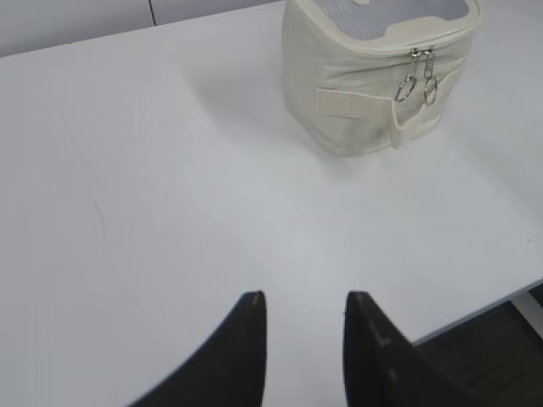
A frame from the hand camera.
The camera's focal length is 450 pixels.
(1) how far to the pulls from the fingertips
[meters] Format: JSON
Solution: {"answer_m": 0.38}
